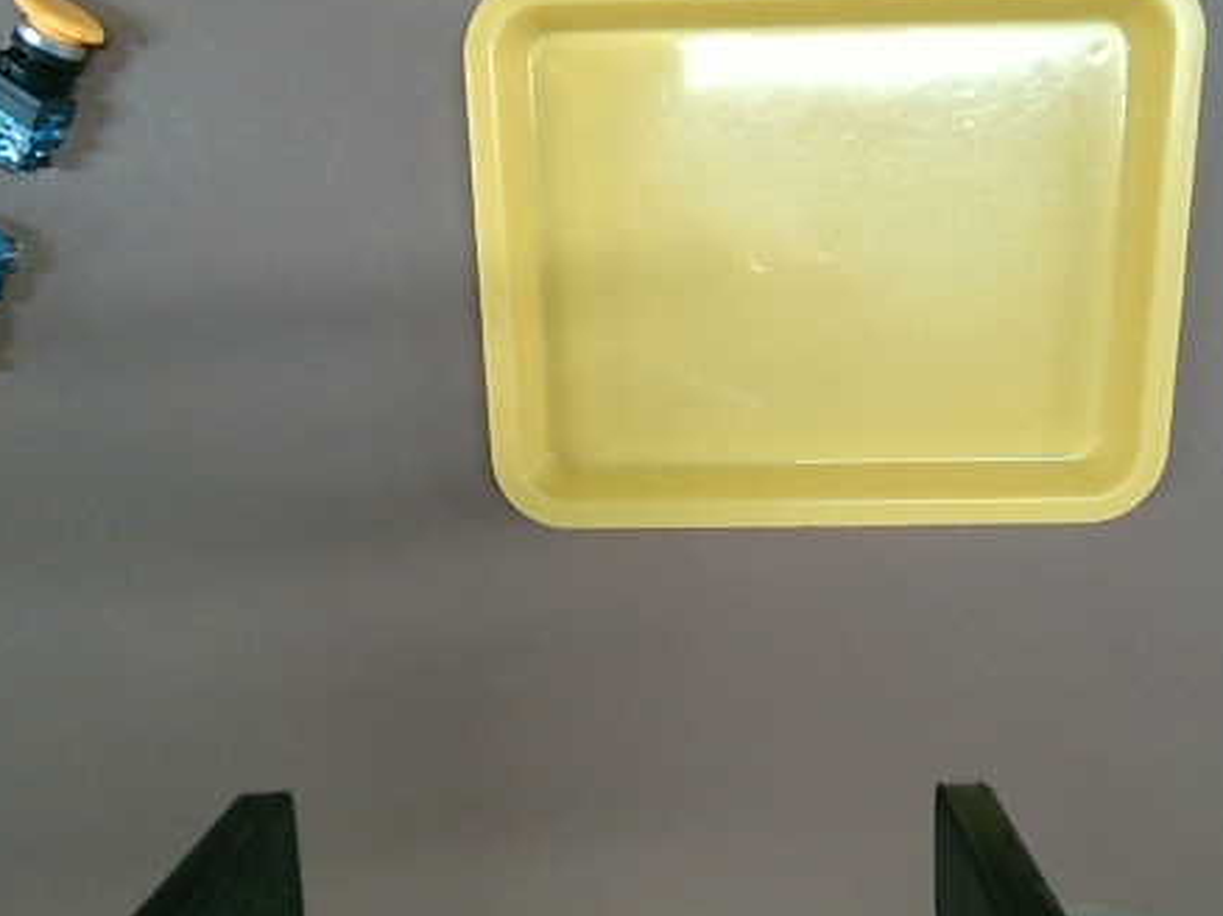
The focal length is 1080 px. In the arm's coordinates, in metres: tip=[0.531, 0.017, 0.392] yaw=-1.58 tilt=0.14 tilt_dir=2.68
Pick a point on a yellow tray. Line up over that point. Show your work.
Yellow tray: pixel (836, 227)
Going straight down, the gripper lands at: (709, 342)
Error right in the image ≈ 0.063 m
Error up in the image ≈ 0.057 m
Image right, in the arm's axes = (cos(yaw), sin(yaw)) = (cos(-1.58), sin(-1.58)) = (-0.009, -1.000)
Image up, in the arm's axes = (-sin(yaw), cos(yaw)) = (1.000, -0.009)
Move = error right * image right + error up * image up = 0.063 * (-0.009, -1.000) + 0.057 * (1.000, -0.009) = (0.056, -0.064) m
New position = tip + move = (0.531, 0.017) + (0.056, -0.064) = (0.587, -0.047) m
Distance to move = sqrt(0.056^2 + (-0.064)^2) = 0.085 m
Lined up to begin with (within 0.02 m)? 0.085 >= 0.02, so no
